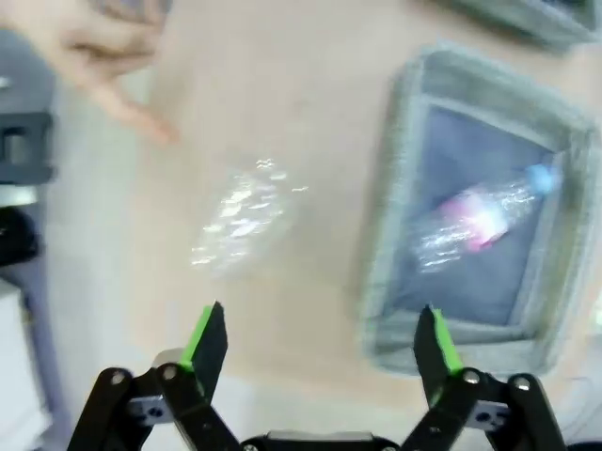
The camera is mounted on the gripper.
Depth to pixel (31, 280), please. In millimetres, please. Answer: About 1393 mm from the camera.
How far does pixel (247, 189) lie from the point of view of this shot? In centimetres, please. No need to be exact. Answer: 34 cm or so.
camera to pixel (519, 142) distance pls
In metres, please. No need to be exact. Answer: Roughly 0.30 m from the viewpoint.
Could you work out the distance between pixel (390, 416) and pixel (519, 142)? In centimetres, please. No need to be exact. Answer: Roughly 35 cm.
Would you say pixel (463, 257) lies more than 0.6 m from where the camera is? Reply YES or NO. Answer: NO
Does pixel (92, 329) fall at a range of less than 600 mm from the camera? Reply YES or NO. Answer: NO
